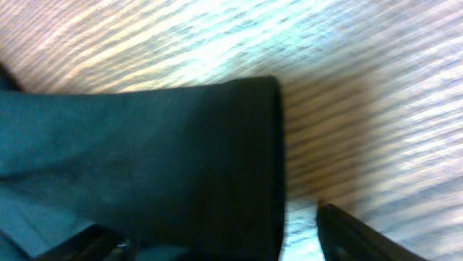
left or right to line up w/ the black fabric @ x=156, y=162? Left.
